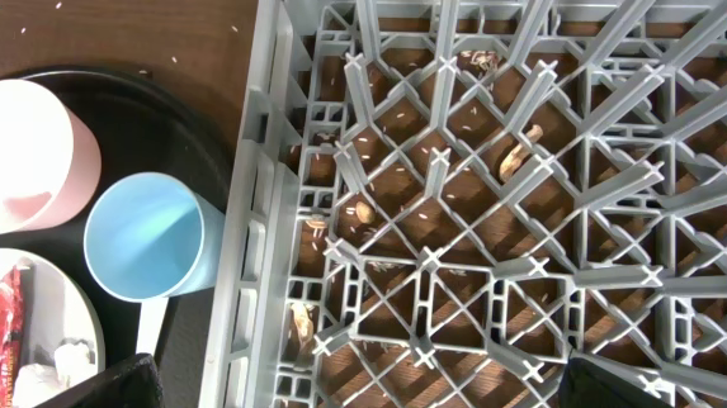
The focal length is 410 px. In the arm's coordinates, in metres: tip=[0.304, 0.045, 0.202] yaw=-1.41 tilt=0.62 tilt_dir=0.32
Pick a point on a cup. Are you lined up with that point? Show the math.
Cup: pixel (26, 156)
Spot straight below the gripper: (386, 328)
Error right in the picture ≈ -0.310 m
Error up in the picture ≈ 0.139 m
Picture right, in the arm's axes = (cos(yaw), sin(yaw)) = (cos(-1.41), sin(-1.41)) = (0.160, -0.987)
Picture up, in the arm's axes = (-sin(yaw), cos(yaw)) = (0.987, 0.160)
Move = error right × picture right + error up × picture up = -0.310 × (0.160, -0.987) + 0.139 × (0.987, 0.160) = (0.088, 0.328) m
Goal = tip + move = (0.304, 0.045) + (0.088, 0.328) = (0.392, 0.373) m
Distance to move = √(0.088² + 0.328²) = 0.340 m
Lined up (within 0.02 m)? 0.340 ≥ 0.02, so no
